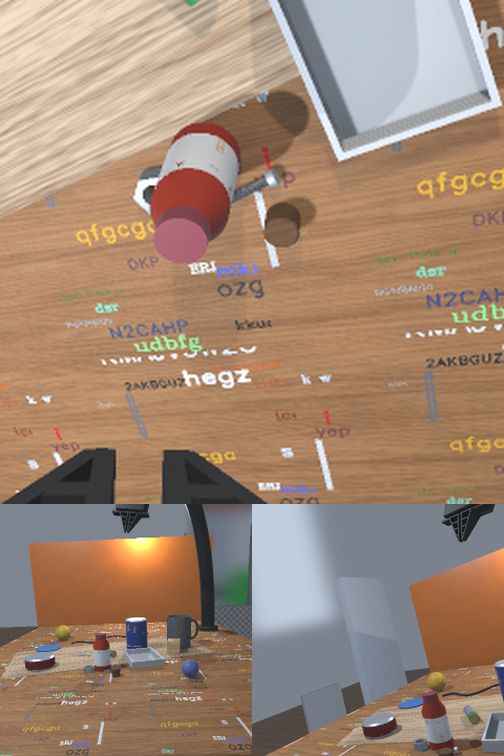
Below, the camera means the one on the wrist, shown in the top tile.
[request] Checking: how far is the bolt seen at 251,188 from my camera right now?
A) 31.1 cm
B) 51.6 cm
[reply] B
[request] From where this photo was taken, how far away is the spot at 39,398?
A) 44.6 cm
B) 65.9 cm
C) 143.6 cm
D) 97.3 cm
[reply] B
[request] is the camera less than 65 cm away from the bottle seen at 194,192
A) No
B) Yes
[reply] B
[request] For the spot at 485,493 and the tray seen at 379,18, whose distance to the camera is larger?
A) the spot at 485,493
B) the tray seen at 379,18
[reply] A
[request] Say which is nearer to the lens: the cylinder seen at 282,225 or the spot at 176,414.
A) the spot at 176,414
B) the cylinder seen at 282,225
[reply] B
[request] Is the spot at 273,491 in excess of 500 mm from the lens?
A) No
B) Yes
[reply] B
